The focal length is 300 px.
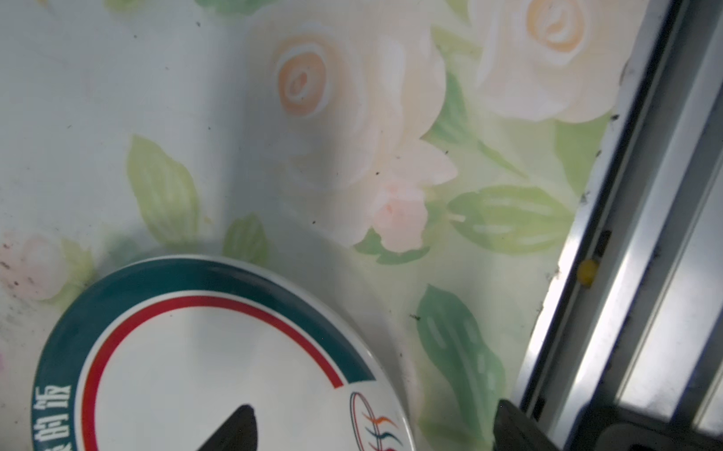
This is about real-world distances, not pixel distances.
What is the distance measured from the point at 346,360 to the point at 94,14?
17.9 centimetres

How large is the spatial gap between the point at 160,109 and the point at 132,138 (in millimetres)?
19

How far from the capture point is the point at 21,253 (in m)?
0.157

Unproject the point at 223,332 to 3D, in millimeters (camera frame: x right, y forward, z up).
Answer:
(-63, 135, -46)

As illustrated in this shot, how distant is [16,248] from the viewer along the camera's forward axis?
15.7cm

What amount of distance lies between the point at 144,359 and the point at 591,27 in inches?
8.96

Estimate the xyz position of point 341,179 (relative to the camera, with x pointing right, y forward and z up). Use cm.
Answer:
(-0.8, 12.7, 1.7)

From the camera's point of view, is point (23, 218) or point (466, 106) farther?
point (23, 218)

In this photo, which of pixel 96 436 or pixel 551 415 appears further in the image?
pixel 96 436

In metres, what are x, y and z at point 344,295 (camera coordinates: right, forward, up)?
(-0.007, 0.129, -0.029)

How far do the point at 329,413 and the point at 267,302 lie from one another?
5.6 centimetres

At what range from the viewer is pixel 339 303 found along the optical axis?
13.0cm

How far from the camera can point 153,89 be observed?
0.140 meters

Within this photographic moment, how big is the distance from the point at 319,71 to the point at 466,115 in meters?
0.061

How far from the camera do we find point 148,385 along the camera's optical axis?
0.473 ft

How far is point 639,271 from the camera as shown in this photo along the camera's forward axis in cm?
10.6

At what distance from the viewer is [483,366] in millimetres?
121

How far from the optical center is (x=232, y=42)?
13.2 centimetres

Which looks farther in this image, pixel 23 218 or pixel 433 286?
pixel 23 218

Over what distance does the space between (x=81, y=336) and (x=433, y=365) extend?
16.1 centimetres

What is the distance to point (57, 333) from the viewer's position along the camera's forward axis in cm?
13.9
